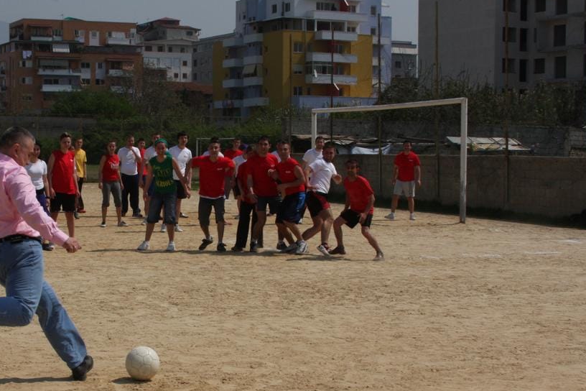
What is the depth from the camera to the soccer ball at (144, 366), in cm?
702.3
